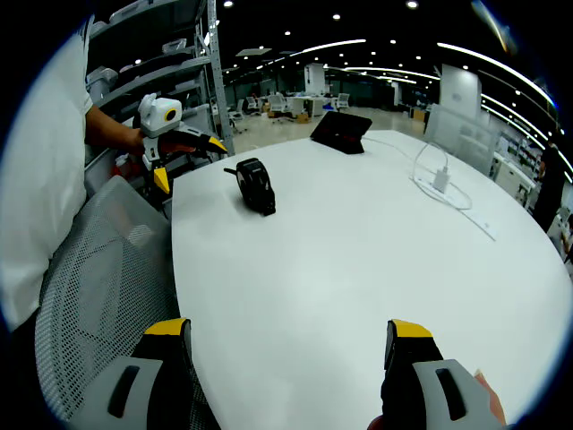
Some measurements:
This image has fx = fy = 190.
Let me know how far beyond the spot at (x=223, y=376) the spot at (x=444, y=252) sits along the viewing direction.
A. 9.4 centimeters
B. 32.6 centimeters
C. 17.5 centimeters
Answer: A
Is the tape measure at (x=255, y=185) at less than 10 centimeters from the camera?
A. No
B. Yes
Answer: A
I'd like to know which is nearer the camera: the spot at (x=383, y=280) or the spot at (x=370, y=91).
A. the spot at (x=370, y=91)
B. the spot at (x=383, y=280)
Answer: B
